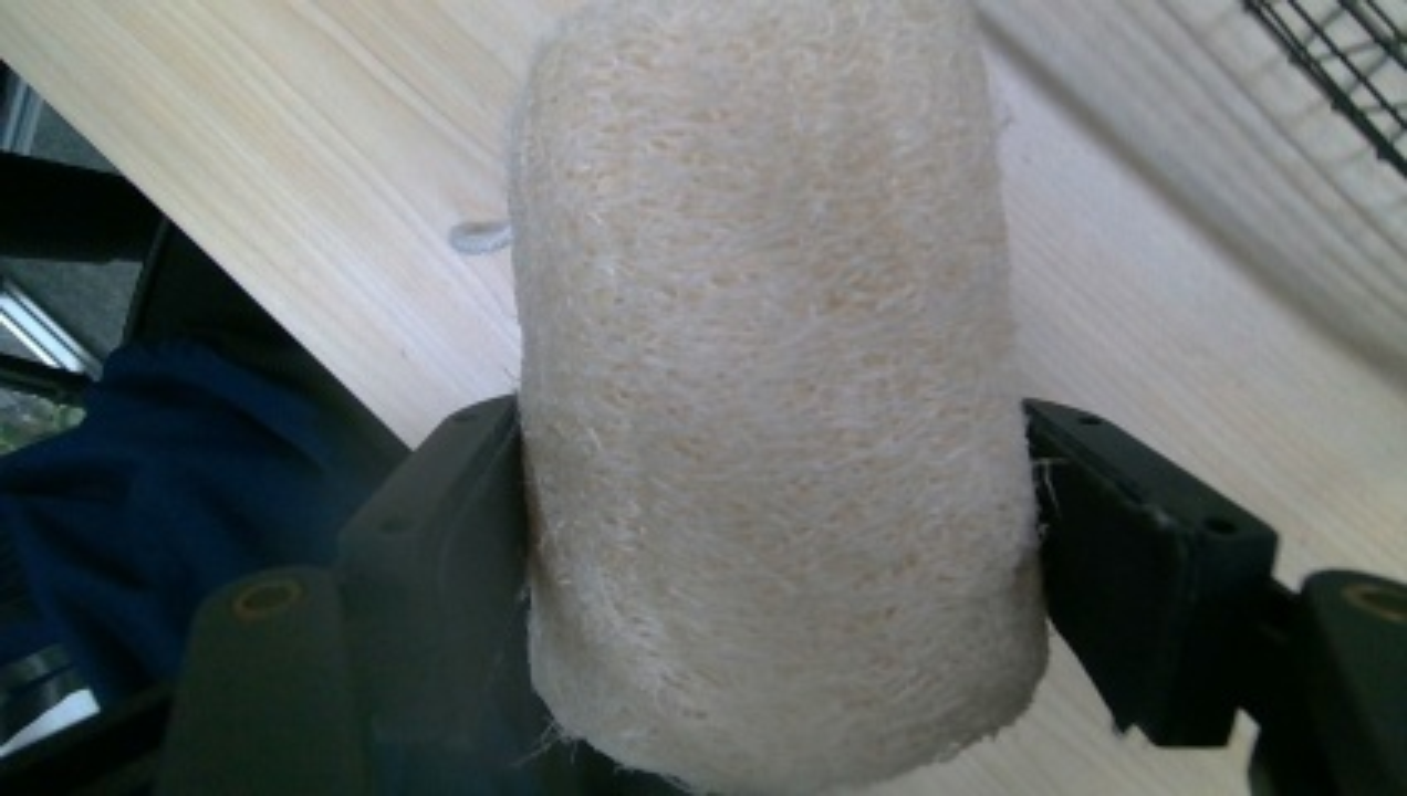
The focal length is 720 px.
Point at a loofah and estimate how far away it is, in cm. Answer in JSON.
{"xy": [764, 333], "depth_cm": 7.0}
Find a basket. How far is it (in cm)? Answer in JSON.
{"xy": [1342, 64], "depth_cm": 13.7}
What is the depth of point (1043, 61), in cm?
15.0
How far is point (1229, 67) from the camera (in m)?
0.14
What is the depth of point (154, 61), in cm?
21.4
